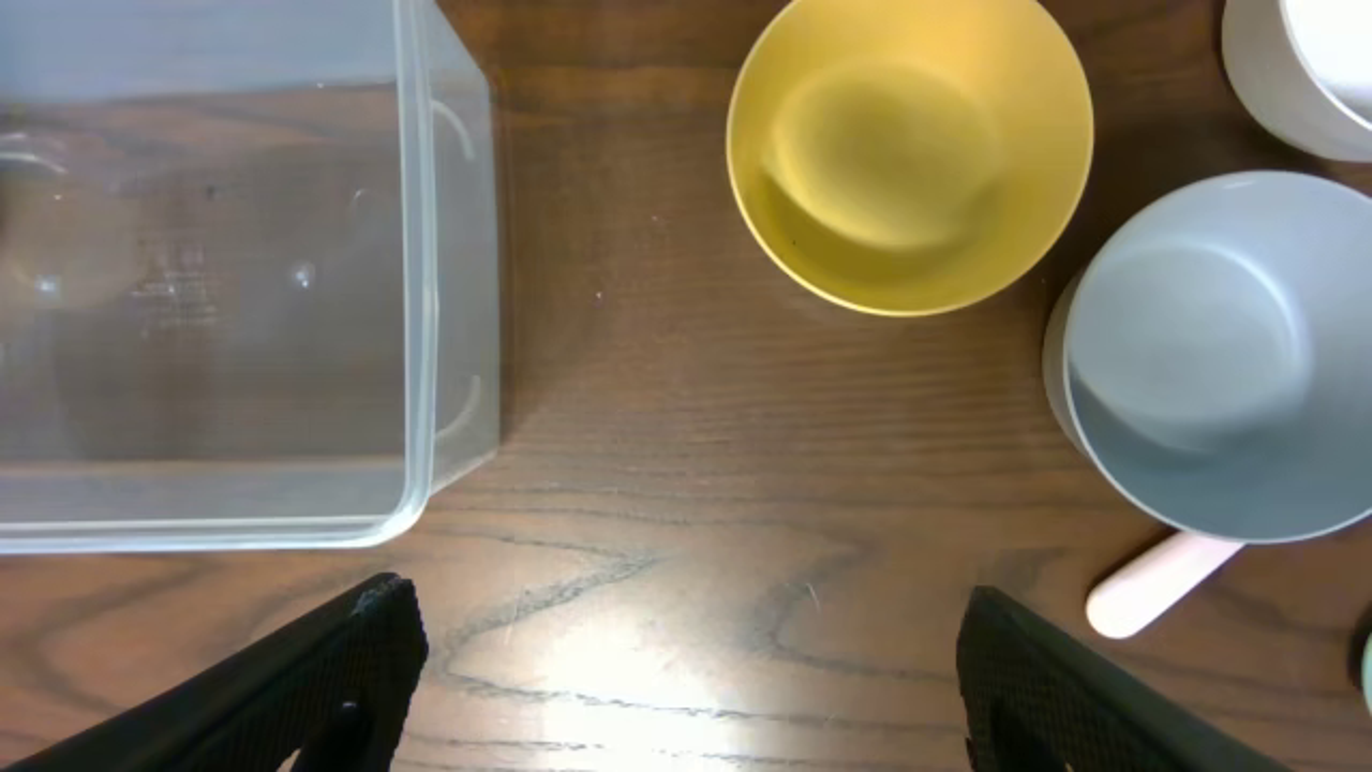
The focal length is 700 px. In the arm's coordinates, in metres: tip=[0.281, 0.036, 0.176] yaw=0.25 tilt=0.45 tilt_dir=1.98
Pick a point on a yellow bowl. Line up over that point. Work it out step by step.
Yellow bowl: at (912, 106)
Where the gripper would land: (718, 474)
Error right in the image ≈ 0.076 m
Error up in the image ≈ 0.146 m
Image right, in the arm's axes = (cos(yaw), sin(yaw)) = (cos(0.25), sin(0.25)) = (0.969, 0.247)
Image up, in the arm's axes = (-sin(yaw), cos(yaw)) = (-0.247, 0.969)
Move = error right × image right + error up × image up = 0.076 × (0.969, 0.247) + 0.146 × (-0.247, 0.969) = (0.038, 0.160) m
Goal = tip + move = (0.281, 0.036) + (0.038, 0.160) = (0.319, 0.196) m
Length of the move = √(0.038² + 0.160²) = 0.164 m
Lined up before the move (within 0.02 m)? 0.164 ≥ 0.02, so no
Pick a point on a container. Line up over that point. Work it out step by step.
Container: at (249, 249)
Where the gripper would land: (718, 474)
Error right in the image ≈ -0.200 m
Error up in the image ≈ 0.094 m
Image right, in the arm's axes = (cos(yaw), sin(yaw)) = (cos(0.25), sin(0.25)) = (0.969, 0.247)
Image up, in the arm's axes = (-sin(yaw), cos(yaw)) = (-0.247, 0.969)
Move = error right × image right + error up × image up = -0.200 × (0.969, 0.247) + 0.094 × (-0.247, 0.969) = (-0.217, 0.042) m
Goal = tip + move = (0.281, 0.036) + (-0.217, 0.042) = (0.064, 0.078) m
Length of the move = √((-0.217)² + 0.042²) = 0.221 m
Lined up before the move (within 0.02 m)? 0.221 ≥ 0.02, so no
